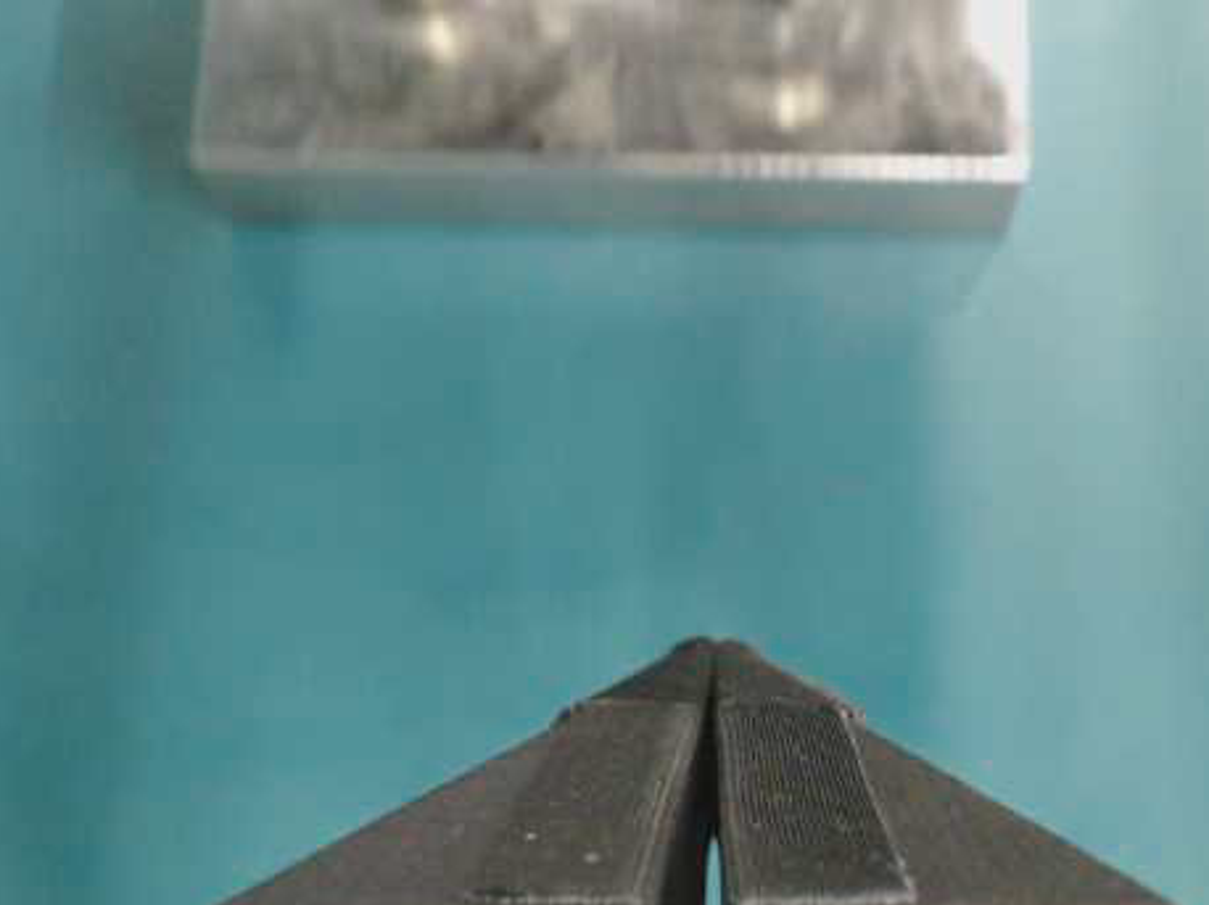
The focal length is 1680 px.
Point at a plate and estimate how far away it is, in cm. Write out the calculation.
Position in the image: (613, 183)
Endpoints: (191, 116), (1028, 116)
Apparent span = 1028 - 191 = 837 px
True span: about 15.2 cm
Depth = focal length * true span / apparent span = 1680 * 15.2 / 837 = 30.5 cm
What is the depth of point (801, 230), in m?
0.323
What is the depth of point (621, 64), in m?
0.307
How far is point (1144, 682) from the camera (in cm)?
30.3
